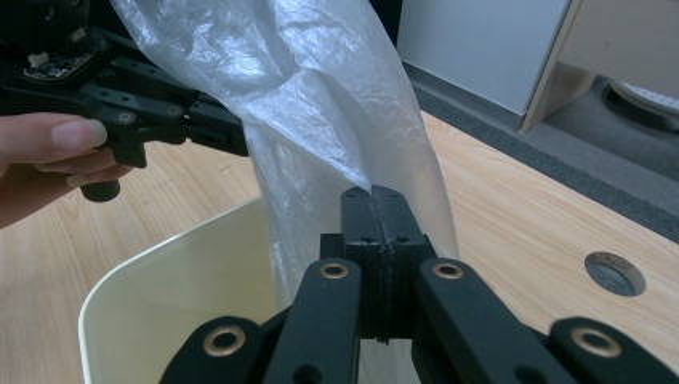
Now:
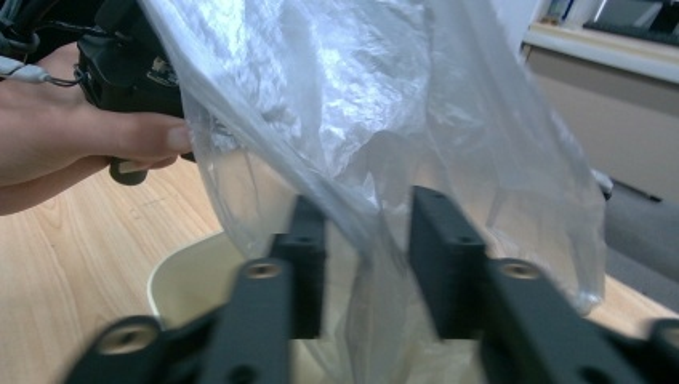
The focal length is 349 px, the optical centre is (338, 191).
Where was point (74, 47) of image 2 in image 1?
out of view
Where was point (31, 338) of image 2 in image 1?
[49, 327]
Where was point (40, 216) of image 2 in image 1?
[60, 206]
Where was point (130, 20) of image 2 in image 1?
[1, 6]
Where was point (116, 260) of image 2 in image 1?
[125, 247]
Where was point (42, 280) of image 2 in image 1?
[60, 270]
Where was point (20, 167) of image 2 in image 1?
out of view
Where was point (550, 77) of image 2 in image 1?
out of view
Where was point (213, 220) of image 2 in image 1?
[220, 199]
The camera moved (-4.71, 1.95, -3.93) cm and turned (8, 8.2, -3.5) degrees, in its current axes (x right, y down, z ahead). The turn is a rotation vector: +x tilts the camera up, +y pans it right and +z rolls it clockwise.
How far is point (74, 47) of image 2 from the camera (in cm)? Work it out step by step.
In image 1: out of view, so can't triangulate
Depth by eye ~ 17.5 cm
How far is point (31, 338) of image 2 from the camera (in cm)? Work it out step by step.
In image 1: (49, 327)
Lens distortion: small
Without the rotation = (49, 327) rotated by (-8, -8.2, 3.5) degrees = (-86, 390)
Shift in x = -86 - 31 = -117 px
Pixels from centre = -86 - 338 = -424 px
Depth = (focal length * move right - pixels from centre * move ahead) / shift = (349 * (-4.71) - (-424) * (-3.93)) / (-117) = (-1643.79 - 1666.32) / (-117) = -3310.11 / (-117) = 28.3 cm
